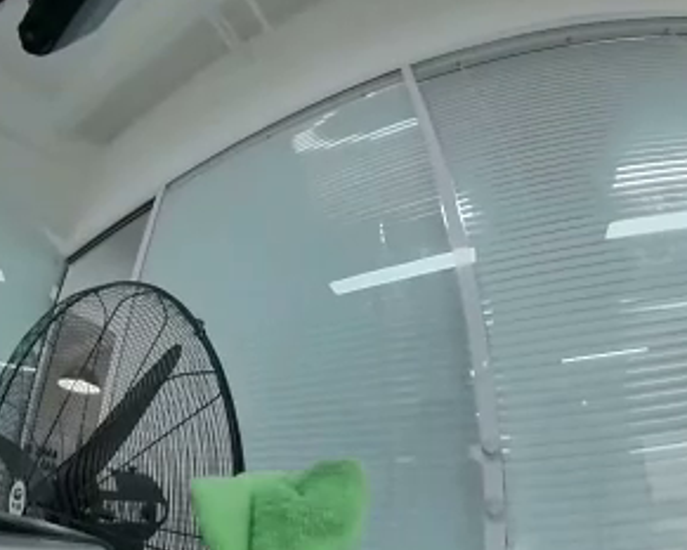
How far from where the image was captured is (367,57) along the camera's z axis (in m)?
1.352

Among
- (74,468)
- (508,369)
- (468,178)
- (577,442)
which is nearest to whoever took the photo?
(74,468)

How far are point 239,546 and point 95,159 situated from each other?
3.079 meters

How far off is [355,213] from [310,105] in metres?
0.601

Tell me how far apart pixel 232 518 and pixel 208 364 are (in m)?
0.315

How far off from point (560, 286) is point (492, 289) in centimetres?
12.5

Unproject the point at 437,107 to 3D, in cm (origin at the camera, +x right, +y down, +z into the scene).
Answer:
(27.4, -48.5, 105.0)

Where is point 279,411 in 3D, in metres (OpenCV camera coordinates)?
(-0.135, 0.293, 0.723)

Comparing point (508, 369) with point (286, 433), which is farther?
point (286, 433)

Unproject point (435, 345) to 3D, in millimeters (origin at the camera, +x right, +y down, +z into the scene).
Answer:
(177, 128, 674)

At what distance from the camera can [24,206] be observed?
1684 mm

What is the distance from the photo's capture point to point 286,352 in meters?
0.798

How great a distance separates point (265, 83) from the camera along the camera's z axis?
160.3 centimetres

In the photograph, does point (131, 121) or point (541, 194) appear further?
point (131, 121)

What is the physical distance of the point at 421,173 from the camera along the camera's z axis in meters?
0.932

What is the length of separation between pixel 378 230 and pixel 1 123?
8.359 ft

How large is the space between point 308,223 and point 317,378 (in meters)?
0.449

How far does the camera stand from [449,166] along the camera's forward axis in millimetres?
902

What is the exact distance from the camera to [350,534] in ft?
0.283

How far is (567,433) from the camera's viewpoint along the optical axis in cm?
49.4

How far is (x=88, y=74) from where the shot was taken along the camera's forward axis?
196.9 cm

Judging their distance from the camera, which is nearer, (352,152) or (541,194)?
(541,194)

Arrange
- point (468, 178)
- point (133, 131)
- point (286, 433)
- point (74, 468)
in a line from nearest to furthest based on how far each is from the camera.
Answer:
1. point (74, 468)
2. point (286, 433)
3. point (468, 178)
4. point (133, 131)
